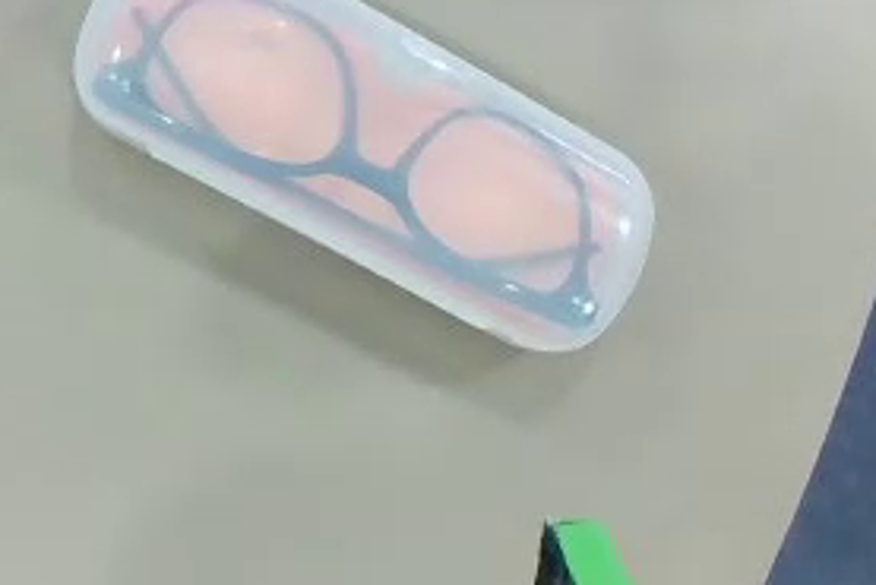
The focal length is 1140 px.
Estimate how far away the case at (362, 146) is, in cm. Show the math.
True span ≈ 6.1 cm
Edge pixels: (313, 238), (421, 37)
Apparent span = √((421 − 313)² + (238 − 37)²) = 228 px
Depth = focal length × true span ÷ apparent span = 1140 × 6.1 ÷ 228 = 30.5 cm
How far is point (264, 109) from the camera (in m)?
0.300
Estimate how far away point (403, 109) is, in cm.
30.4
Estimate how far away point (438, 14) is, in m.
0.325
